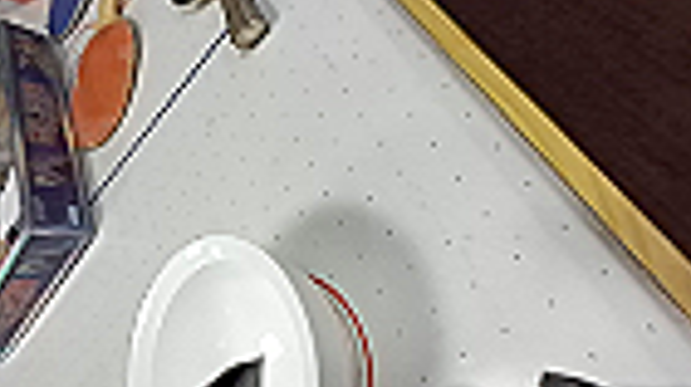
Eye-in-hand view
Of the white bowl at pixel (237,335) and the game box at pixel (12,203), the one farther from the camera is the game box.
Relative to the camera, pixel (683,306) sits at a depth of 6 in.
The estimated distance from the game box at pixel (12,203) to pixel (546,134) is 20 in.
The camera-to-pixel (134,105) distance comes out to 18 in.
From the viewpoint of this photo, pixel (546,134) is 8 in away.
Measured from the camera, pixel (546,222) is 8 in away.
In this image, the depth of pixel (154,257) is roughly 16 in.
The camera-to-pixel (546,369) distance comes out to 8 in.
